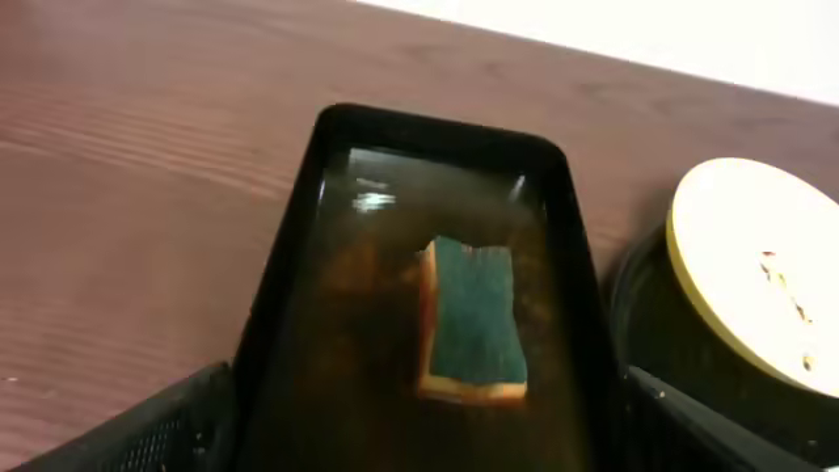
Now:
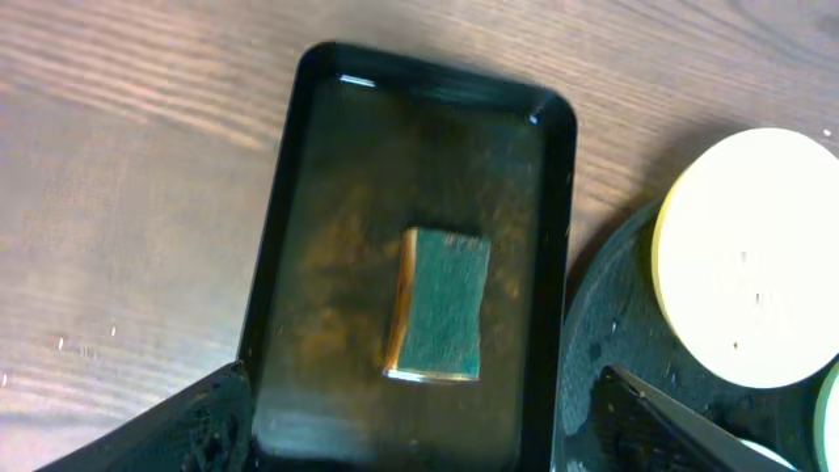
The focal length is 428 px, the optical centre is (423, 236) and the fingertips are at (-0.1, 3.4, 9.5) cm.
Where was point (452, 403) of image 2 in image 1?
[501, 439]
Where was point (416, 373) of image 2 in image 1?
[452, 377]
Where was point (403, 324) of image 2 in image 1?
[430, 332]
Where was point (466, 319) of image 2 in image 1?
[499, 321]
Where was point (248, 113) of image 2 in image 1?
[266, 173]
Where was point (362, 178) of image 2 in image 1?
[375, 218]
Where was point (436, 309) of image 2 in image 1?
[466, 313]
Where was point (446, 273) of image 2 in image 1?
[470, 279]
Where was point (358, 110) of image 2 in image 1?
[371, 168]
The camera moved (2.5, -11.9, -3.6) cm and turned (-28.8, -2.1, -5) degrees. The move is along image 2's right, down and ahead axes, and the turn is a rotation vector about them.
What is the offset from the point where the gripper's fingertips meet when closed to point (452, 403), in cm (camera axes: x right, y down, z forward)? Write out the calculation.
Same point in image 1: (501, 439)
Lens distortion: small
Corrected for the turn = (501, 439) rotated by (28.8, 2.1, 5) degrees = (502, 217)
Disparity in y = 217 - 403 = -186 px
Pixels from centre = 217 - 236 = -19 px
Depth = (focal length × move down - pixels from centre × move ahead) / disparity = (428 × (-11.9) - (-19) × (-3.6)) / (-186) = (-5093.2 - 68.4) / (-186) = -5161.6 / (-186) = 27.8 cm
Right of the camera = (x - centre x) × depth / focal length = (452 - 423) × 27.8 / 428 = 1.9 cm
Down from the camera = (y - centre y) × depth / focal length = (403 - 236) × 27.8 / 428 = 10.8 cm
From the fingertips = (right, down, depth) - fingertips = (1.9, 10.8, 27.8) - (-0.1, 3.4, 9.5) = (2.0, 7.4, 18.3) cm
If I closed now, would that point be between the fingertips? no
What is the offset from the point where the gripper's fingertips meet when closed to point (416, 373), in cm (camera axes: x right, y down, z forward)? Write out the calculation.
Same point in image 1: (452, 377)
Lens distortion: small
Corrected for the turn = (452, 377) rotated by (28.8, 2.1, 5) degrees = (464, 159)
Disparity in y = 159 - 373 = -214 px
Pixels from centre = 159 - 236 = -77 px
Depth = (focal length × move down - pixels from centre × move ahead) / disparity = (428 × (-11.9) - (-77) × (-3.6)) / (-214) = (-5093.2 - 277.2) / (-214) = -5370.4 / (-214) = 25.1 cm
Right of the camera = (x - centre x) × depth / focal length = (416 - 423) × 25.1 / 428 = -0.4 cm
Down from the camera = (y - centre y) × depth / focal length = (373 - 236) × 25.1 / 428 = 8.0 cm
From the fingertips = (right, down, depth) - fingertips = (-0.4, 8.0, 25.1) - (-0.1, 3.4, 9.5) = (-0.3, 4.6, 15.6) cm
If I closed now, would that point be between the fingertips? no
